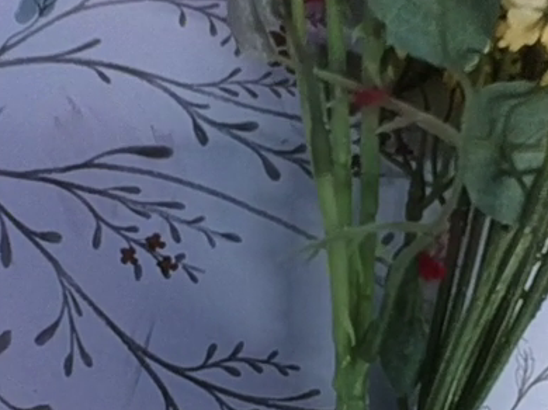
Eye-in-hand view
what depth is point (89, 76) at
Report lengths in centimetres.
10.7 centimetres

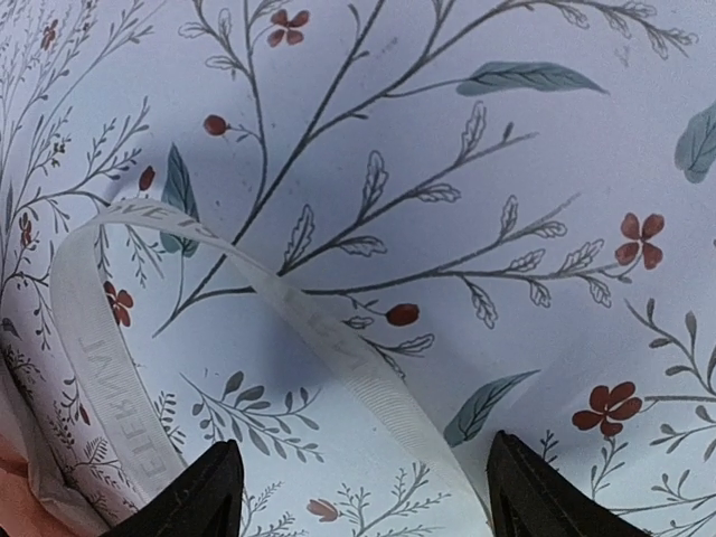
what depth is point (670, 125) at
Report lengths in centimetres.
6.6 centimetres

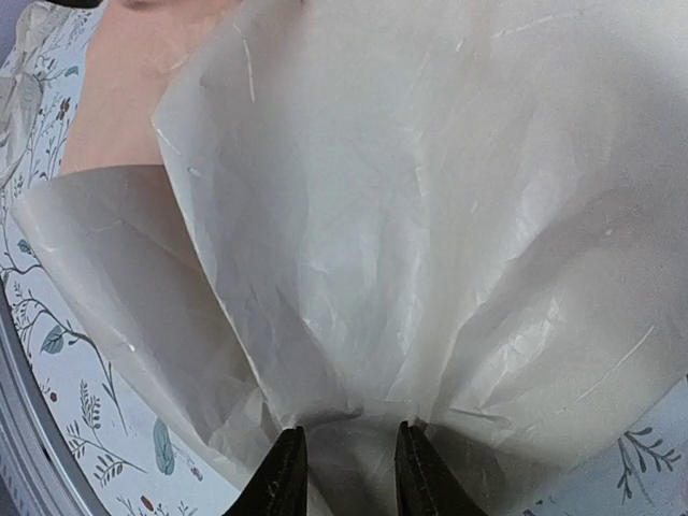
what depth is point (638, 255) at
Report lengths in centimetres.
7.6 centimetres

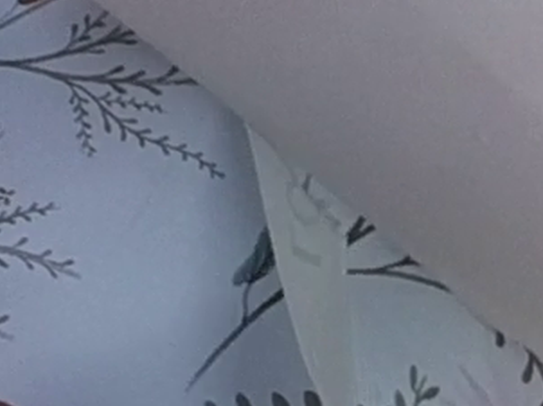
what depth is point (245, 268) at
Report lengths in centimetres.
12.7 centimetres

